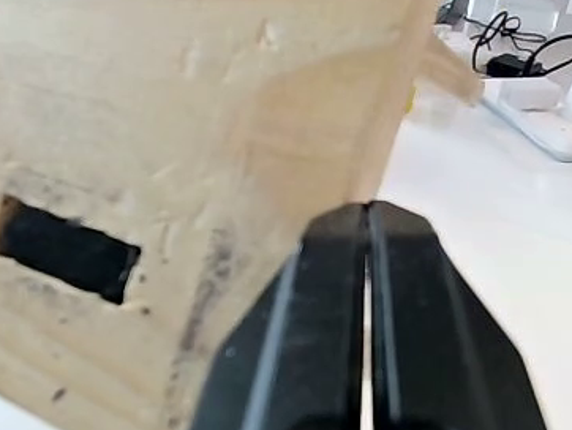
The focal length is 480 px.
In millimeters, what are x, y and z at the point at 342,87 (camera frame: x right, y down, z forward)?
(12, -28, 104)

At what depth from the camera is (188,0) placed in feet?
0.38

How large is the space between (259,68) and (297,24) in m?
0.01

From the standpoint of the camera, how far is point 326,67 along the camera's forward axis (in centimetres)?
10.6

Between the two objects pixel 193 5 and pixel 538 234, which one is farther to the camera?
pixel 538 234

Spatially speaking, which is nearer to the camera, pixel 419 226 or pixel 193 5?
pixel 419 226

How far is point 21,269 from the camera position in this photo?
0.12 m

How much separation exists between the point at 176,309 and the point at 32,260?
39mm

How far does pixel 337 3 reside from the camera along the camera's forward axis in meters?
0.11

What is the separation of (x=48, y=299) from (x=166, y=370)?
0.03 m

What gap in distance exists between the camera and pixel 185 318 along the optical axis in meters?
0.11

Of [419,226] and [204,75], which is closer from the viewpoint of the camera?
[419,226]

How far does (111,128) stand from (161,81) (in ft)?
0.05

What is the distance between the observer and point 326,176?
0.339ft

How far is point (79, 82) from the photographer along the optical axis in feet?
0.40

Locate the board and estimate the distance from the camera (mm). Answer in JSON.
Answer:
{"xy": [155, 37], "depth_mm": 116}

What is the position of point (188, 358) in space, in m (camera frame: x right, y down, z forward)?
(-0.021, 0.031, 0.110)

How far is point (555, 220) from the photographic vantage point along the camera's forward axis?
0.45 metres
